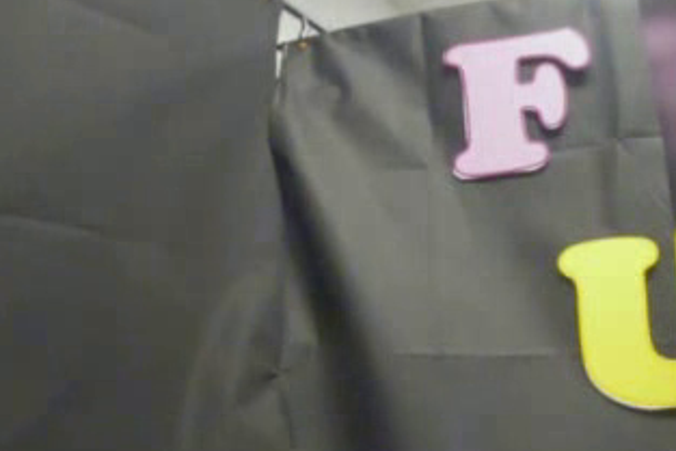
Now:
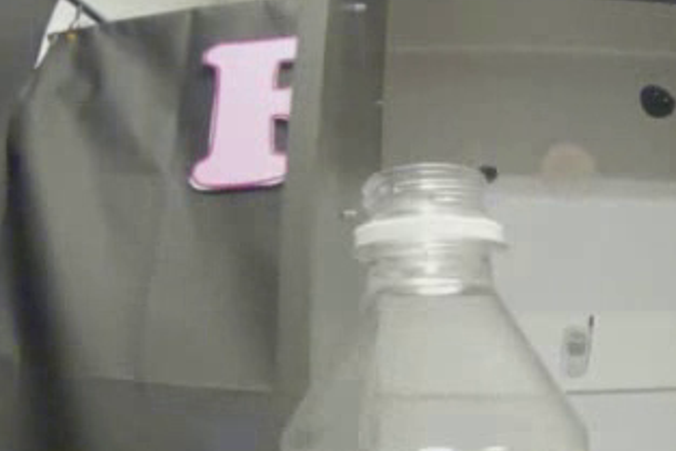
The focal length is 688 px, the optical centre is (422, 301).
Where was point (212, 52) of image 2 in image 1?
[451, 53]
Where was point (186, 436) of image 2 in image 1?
[491, 400]
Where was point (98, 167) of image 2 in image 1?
[367, 164]
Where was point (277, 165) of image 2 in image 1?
[534, 153]
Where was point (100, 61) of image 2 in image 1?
[340, 67]
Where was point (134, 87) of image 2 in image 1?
[381, 89]
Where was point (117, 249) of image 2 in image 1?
[402, 238]
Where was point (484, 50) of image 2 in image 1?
out of view
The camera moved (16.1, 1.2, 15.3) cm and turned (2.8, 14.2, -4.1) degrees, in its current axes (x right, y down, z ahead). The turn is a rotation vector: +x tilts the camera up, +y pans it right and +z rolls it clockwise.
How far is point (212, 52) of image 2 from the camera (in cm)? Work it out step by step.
Match in image 1: (451, 53)
Lens distortion: too large to triangulate
Depth ≈ 119.5 cm
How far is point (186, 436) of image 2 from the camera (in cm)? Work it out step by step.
Match in image 1: (491, 400)
Lens distortion: too large to triangulate
Depth ≈ 92.9 cm
